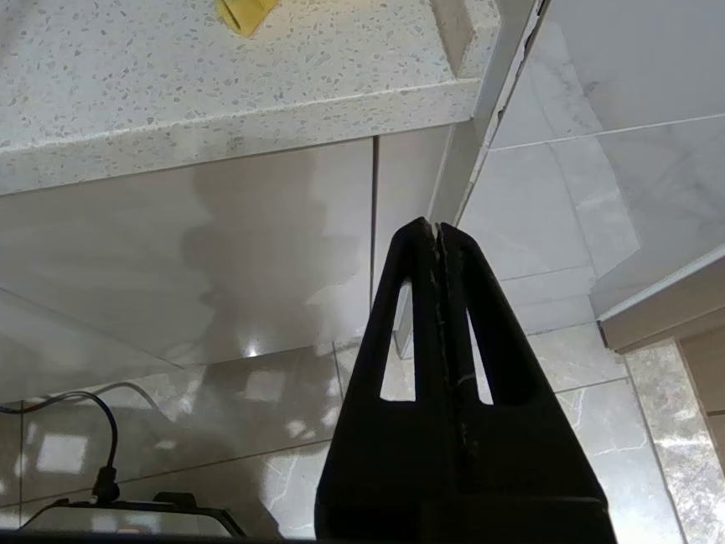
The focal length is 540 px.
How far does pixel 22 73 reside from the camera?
0.908 ft

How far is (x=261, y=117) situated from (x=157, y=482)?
76.8 centimetres

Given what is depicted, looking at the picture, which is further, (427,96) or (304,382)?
(304,382)

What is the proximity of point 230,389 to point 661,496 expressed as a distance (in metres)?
0.714

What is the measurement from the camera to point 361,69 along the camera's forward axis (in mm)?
267

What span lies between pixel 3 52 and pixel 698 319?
770mm

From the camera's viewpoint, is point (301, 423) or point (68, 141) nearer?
point (68, 141)

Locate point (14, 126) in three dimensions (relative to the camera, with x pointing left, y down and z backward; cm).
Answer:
(16.8, -7.0, -26.5)

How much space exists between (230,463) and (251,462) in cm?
3.3

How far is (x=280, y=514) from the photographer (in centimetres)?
85.2

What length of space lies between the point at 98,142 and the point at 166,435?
0.727m

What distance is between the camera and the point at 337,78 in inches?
10.43

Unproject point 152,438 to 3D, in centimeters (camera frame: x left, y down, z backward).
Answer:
(33.6, 26.7, -88.1)

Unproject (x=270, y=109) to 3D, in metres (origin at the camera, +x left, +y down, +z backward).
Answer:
(0.044, -0.078, -0.261)

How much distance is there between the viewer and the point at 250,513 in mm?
852

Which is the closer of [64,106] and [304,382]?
[64,106]

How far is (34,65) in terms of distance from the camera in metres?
0.278

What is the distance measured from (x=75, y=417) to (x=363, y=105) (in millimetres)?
847

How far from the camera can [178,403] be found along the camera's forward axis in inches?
35.30

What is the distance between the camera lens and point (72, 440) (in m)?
0.887

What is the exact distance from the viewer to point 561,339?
932 mm
